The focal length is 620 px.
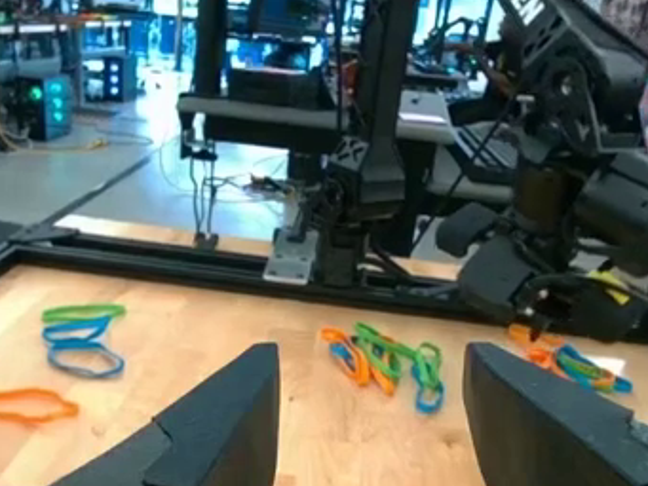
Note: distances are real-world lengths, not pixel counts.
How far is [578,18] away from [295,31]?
0.654m

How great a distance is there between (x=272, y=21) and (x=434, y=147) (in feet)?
1.075

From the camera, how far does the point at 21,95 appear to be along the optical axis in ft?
14.643

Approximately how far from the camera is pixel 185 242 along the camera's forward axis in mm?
785

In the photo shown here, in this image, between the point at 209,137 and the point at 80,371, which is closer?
the point at 80,371

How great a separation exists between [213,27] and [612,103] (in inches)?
30.31

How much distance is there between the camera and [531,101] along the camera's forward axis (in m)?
0.488

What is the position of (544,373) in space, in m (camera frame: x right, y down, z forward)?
(0.033, 0.020, 0.092)

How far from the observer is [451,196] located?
989 millimetres

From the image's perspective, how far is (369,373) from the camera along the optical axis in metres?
0.551

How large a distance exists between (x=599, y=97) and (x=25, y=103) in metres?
4.770

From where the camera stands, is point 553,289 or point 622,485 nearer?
point 622,485

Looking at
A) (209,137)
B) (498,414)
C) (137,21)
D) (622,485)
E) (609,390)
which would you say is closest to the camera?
(622,485)

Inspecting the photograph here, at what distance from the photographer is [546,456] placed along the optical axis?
3.04 inches

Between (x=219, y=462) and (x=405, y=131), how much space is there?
0.989 m

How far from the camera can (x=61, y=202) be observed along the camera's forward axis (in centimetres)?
341.7

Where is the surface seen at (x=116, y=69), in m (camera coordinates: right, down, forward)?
(-1.705, -1.426, 5.114)

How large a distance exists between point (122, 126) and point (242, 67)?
14.405 ft

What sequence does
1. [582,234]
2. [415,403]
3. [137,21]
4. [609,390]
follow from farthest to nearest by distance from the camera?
1. [137,21]
2. [609,390]
3. [415,403]
4. [582,234]

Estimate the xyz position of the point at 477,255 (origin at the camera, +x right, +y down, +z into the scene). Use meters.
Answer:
(0.127, 0.011, 0.509)

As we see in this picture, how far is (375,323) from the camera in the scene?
647mm

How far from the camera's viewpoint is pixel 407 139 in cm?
103.6
